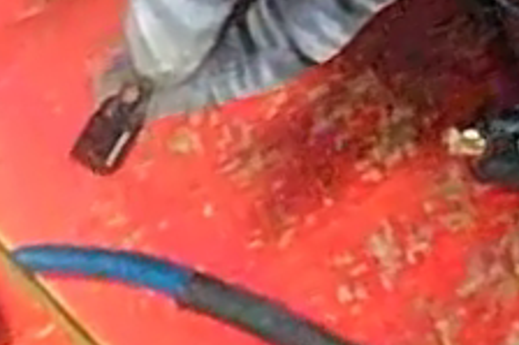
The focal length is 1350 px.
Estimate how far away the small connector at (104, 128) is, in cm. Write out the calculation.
Edges: (141, 82), (86, 169)
Physical size ≈ 2.4 cm
Size in the image = √((141 − 86)² + (169 − 82)²) = 103 px
Distance from the camera = focal length × physical size / size in the image = 1350 × 2.4 / 103 = 31.5 cm
